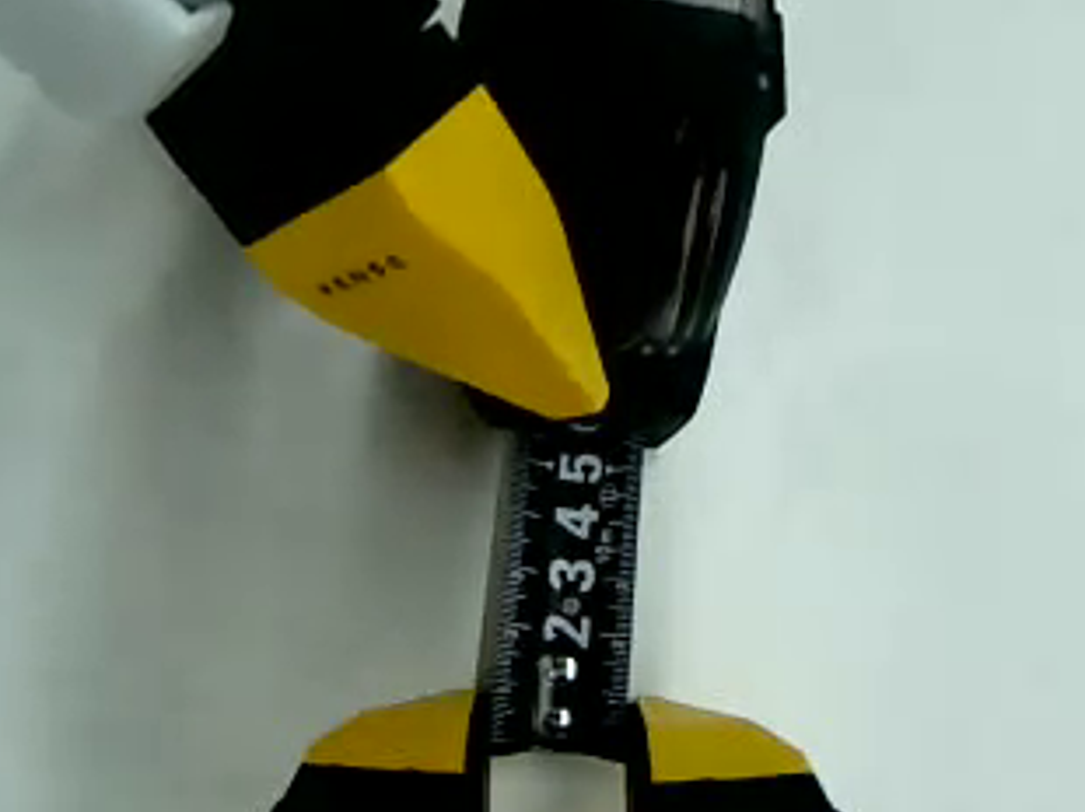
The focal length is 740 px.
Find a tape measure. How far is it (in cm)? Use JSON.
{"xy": [565, 568], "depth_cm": 12.0}
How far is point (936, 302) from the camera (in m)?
0.163
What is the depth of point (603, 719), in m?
0.111
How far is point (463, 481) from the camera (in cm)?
14.2
